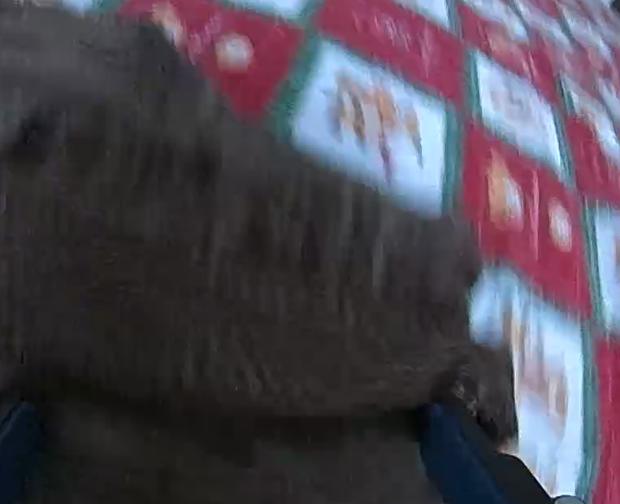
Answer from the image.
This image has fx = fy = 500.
The chequered quilt at 384,44 and the brown ribbed knit at 27,221 sit about 23 cm from each other.
Seen from the camera, the brown ribbed knit at 27,221 lies at a depth of 12 cm.
The chequered quilt at 384,44 and the spot at pixel 169,265 differ in depth, and the closer of them is the spot at pixel 169,265.
